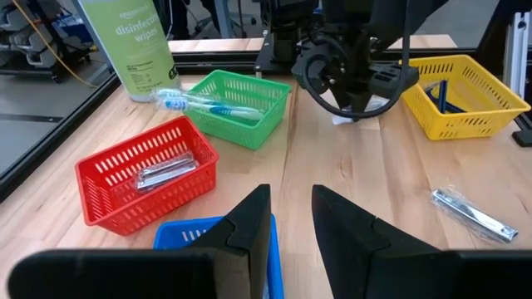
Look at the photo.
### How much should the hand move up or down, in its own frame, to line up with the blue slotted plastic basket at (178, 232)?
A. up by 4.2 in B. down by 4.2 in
B

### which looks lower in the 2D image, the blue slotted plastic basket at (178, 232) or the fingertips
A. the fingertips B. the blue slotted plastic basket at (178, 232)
B

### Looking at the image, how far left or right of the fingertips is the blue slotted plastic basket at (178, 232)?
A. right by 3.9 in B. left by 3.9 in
B

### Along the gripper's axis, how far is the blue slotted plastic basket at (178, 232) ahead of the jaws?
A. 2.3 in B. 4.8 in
B

